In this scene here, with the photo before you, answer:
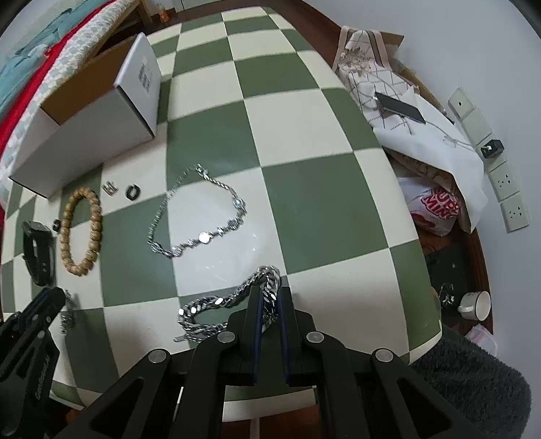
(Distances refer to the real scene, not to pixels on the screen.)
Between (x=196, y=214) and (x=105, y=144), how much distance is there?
118 millimetres

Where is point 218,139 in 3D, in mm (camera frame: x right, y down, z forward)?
(-42, -65, 171)

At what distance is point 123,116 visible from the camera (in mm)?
138

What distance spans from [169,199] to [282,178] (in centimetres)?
8.5

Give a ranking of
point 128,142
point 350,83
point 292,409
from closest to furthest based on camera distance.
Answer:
point 292,409, point 128,142, point 350,83

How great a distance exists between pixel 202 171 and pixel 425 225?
0.60 metres

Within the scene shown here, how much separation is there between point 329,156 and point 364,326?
12.5cm

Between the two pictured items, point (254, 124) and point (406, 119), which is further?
point (406, 119)

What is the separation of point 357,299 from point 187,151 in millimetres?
170

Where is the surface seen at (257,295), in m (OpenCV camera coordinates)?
(-0.006, 0.037, 0.104)

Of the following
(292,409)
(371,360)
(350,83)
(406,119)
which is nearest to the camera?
(371,360)

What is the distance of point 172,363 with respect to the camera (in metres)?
0.06

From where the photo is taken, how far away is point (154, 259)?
14.4 cm

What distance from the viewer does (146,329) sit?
12.8 centimetres

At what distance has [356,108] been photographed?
180 millimetres

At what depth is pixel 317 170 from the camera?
0.16 m

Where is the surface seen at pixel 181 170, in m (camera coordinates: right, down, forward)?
(-0.070, -0.039, 0.164)

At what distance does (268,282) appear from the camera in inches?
5.27

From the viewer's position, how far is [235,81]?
0.20 meters

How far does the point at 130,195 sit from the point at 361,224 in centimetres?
18.1

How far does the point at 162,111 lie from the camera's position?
0.617 ft

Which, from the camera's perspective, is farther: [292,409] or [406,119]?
[406,119]

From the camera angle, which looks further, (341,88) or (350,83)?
(350,83)
